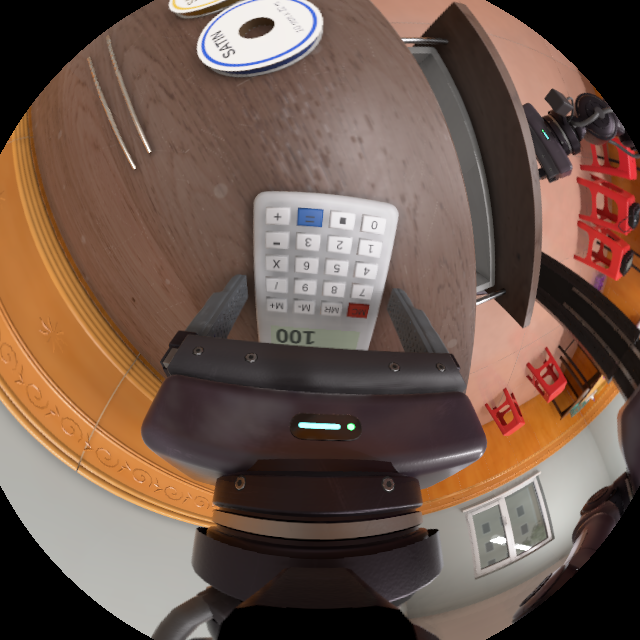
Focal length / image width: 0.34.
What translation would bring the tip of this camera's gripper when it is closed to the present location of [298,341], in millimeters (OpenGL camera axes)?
(-18, -40, -25)

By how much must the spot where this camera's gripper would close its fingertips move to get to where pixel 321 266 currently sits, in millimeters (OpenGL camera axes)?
(2, 17, 11)

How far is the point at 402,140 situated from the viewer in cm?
10.7

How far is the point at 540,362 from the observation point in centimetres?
152.1

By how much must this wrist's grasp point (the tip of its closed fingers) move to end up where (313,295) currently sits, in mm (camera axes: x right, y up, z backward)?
(-4, -3, -2)

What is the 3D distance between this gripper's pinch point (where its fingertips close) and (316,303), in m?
0.010

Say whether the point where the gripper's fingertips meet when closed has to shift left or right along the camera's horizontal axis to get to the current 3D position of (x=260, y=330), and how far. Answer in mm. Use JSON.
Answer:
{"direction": "left", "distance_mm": 51}

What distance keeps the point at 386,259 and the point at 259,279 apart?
0.095 metres

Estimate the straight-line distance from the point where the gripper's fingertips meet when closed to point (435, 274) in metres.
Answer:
0.103

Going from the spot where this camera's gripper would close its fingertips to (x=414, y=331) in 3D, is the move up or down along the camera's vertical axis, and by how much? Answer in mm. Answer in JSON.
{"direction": "down", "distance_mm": 28}

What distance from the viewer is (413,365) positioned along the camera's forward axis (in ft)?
0.246

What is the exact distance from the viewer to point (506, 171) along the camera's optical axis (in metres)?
0.149

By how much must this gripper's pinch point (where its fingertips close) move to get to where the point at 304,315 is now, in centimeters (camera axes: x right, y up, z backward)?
(-1.2, -1.8, -1.1)

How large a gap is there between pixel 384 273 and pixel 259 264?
0.092 meters

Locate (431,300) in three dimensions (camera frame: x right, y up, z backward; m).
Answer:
(0.104, 0.018, -0.184)

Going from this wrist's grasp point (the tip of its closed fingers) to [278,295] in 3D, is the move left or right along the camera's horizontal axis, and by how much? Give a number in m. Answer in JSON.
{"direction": "left", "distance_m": 0.031}

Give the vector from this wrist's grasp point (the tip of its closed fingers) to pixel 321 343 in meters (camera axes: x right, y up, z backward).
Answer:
(0.002, -0.042, -0.027)

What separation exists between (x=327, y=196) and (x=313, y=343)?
0.120 meters

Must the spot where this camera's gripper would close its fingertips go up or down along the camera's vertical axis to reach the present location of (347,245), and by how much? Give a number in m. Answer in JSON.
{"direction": "up", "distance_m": 0.029}

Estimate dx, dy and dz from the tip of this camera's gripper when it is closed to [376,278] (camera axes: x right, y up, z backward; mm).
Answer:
(43, 10, 6)
